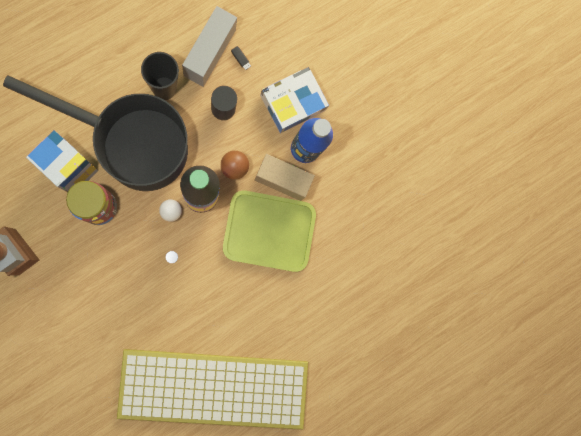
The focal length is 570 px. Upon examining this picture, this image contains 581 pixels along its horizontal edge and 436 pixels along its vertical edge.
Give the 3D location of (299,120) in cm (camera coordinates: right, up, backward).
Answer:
(1.7, 19.2, -113.2)

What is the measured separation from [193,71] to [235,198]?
25.5 cm

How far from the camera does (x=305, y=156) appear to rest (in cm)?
110.6

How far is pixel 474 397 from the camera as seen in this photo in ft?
3.849

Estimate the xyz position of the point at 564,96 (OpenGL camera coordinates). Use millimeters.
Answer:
(585, 260, -1260)

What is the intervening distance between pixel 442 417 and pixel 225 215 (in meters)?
0.597

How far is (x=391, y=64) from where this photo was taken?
47.69 inches

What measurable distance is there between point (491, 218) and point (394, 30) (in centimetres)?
44.2

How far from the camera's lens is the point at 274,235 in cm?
114.1

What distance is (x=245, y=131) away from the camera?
1155mm

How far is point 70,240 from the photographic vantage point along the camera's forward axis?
108.7cm

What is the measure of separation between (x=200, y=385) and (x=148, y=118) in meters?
0.531

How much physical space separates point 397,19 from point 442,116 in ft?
0.737

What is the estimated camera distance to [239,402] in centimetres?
109.2

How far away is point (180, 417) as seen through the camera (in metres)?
1.070

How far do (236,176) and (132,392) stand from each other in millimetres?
456

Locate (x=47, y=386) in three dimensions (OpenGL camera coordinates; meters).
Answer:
(-0.461, -0.319, -1.057)

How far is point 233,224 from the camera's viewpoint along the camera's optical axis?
113.1 cm
